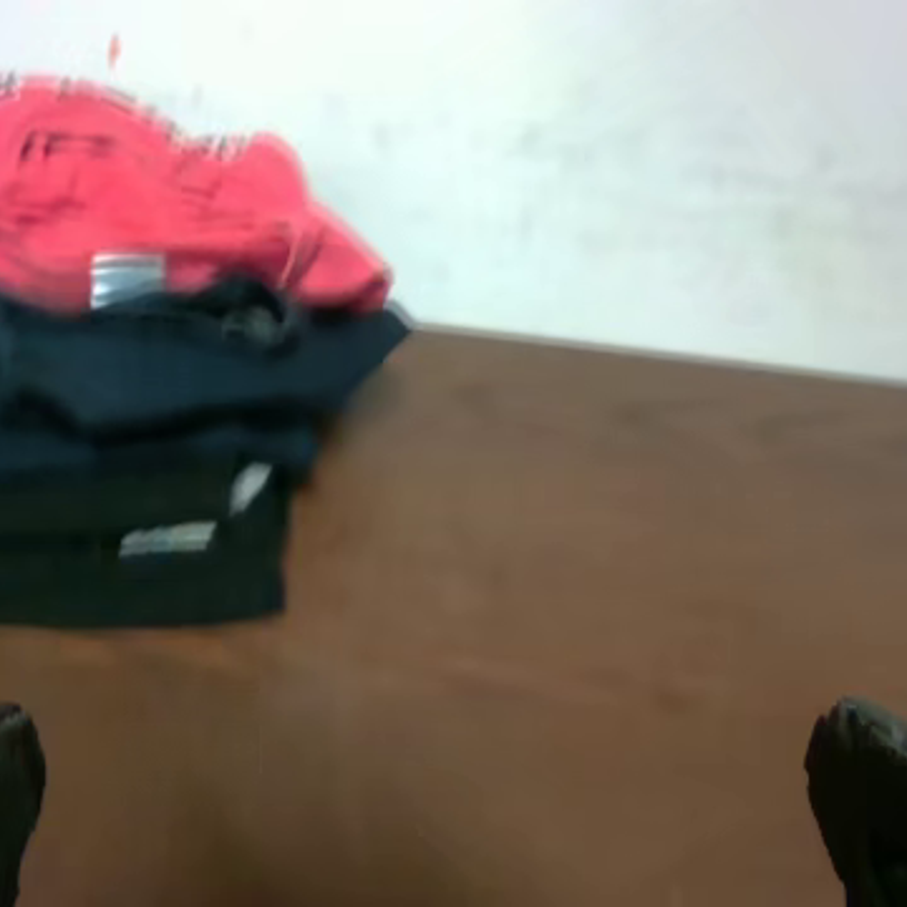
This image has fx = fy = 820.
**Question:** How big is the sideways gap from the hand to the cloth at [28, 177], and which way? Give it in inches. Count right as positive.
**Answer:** -7.8

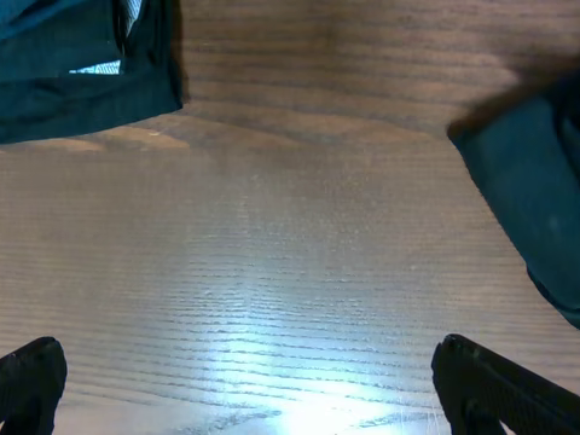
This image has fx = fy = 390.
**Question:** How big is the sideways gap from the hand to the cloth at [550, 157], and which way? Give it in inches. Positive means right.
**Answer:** +6.8

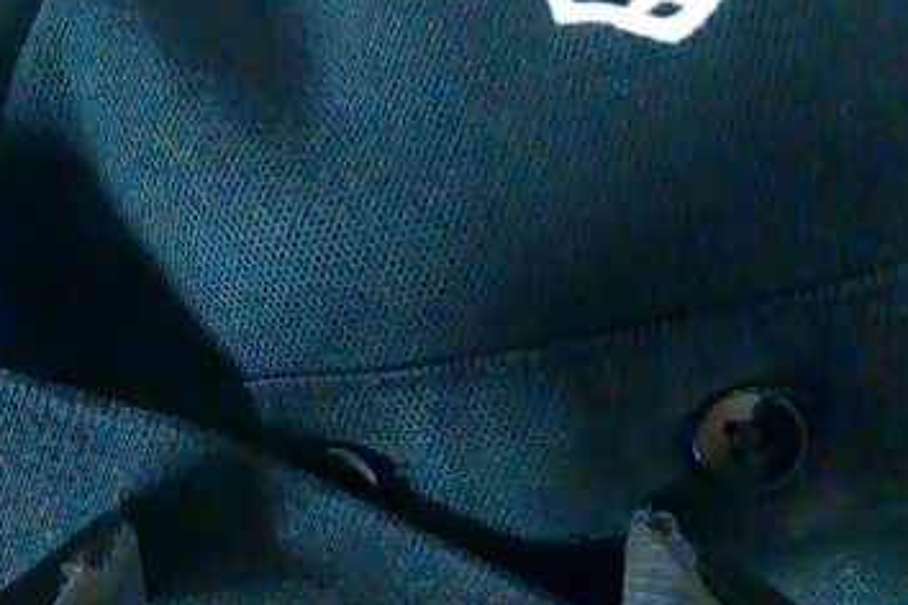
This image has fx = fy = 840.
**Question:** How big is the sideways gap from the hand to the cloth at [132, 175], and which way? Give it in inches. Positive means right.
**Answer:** -1.1

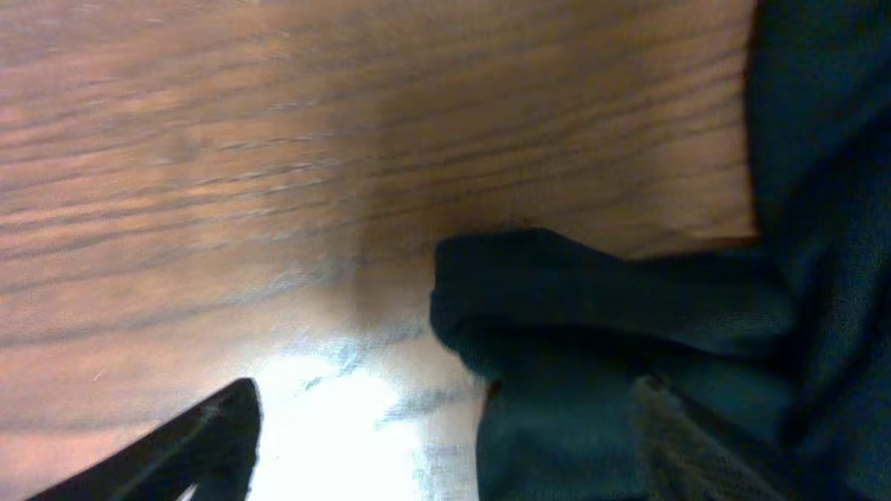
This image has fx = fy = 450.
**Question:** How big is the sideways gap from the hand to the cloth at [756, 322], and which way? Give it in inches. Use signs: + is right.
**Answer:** +3.7

